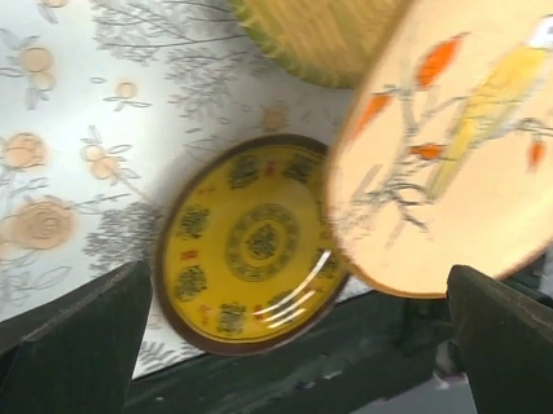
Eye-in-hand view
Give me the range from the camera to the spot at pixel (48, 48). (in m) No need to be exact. About 0.24m from the camera.
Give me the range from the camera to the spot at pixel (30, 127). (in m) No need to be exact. About 0.25m from the camera.
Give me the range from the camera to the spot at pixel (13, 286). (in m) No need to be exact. About 0.27m from the camera.
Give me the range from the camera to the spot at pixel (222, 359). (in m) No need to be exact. About 0.36m from the camera.
